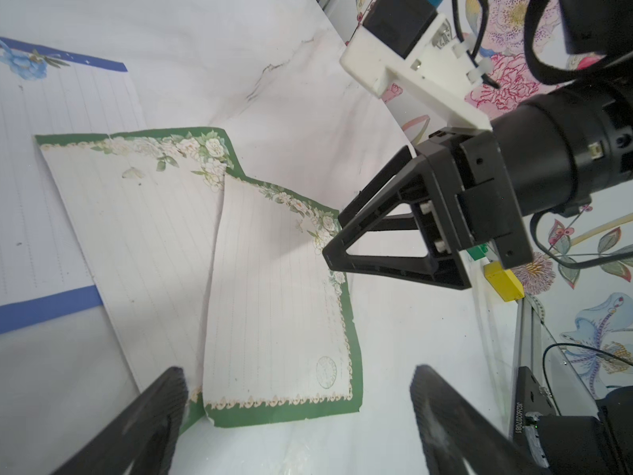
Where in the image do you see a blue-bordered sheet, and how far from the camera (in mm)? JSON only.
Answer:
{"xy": [7, 185], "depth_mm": 122}

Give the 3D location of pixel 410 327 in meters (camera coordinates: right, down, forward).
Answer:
(0.096, 0.086, 0.282)

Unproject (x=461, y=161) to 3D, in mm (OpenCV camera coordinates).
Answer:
(66, -33, 125)

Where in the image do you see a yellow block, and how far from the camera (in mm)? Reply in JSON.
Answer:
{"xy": [503, 279], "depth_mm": 462}

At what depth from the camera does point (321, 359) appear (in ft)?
0.649

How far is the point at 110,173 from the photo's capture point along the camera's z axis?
155 mm

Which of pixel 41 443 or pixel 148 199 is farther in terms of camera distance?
pixel 148 199

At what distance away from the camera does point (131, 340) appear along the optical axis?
13.0cm

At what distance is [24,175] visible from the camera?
128mm

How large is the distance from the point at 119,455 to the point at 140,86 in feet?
0.734

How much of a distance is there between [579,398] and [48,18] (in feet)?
2.743

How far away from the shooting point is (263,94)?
292 millimetres

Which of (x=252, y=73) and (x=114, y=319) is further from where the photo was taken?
(x=252, y=73)

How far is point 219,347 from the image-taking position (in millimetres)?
156

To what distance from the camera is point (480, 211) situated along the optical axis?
0.396 ft

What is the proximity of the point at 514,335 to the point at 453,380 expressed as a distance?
0.227 m

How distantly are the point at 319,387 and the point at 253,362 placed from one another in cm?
5.2

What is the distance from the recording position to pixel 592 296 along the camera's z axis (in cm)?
51.0

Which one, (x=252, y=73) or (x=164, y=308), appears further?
(x=252, y=73)
